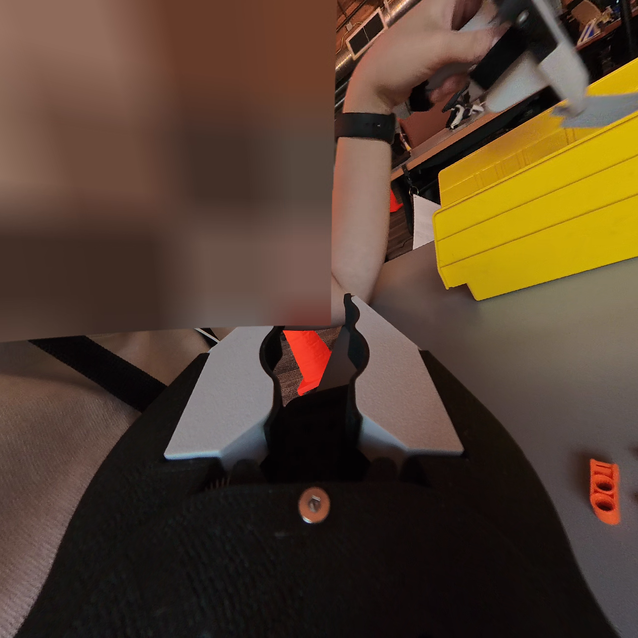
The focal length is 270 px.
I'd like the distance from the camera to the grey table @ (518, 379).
about 17 cm
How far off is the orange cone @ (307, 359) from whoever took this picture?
about 148 cm
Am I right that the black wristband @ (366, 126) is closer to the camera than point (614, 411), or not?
no
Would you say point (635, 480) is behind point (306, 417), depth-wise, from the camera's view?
no
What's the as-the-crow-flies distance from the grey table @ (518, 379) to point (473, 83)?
about 29 cm
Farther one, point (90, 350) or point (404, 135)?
point (404, 135)
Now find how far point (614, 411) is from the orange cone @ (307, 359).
about 137 cm
